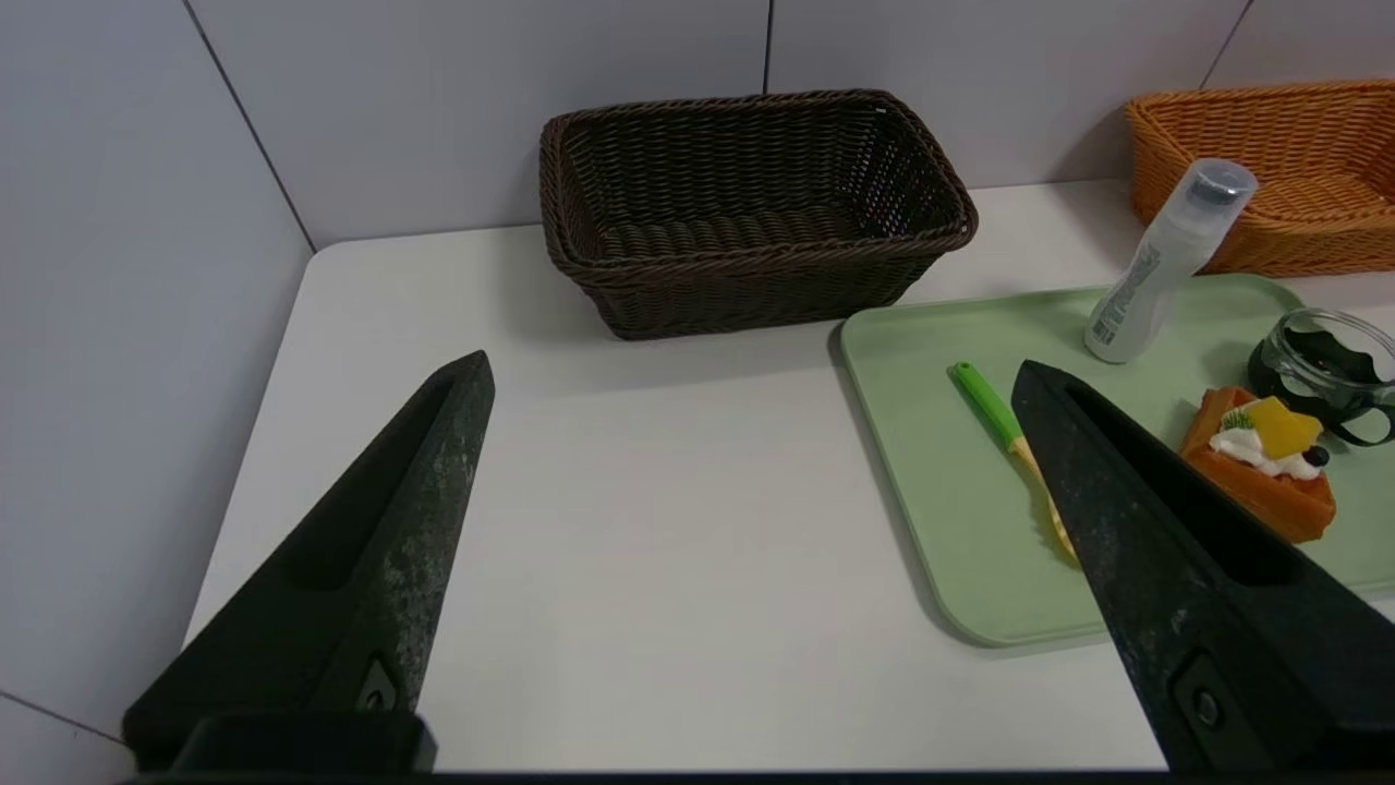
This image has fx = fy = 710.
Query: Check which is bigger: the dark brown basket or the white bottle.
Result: the dark brown basket
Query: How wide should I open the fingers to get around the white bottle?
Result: 3.6 cm
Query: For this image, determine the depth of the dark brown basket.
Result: 62.7 cm
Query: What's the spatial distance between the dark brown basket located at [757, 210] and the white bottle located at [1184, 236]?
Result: 32.2 cm
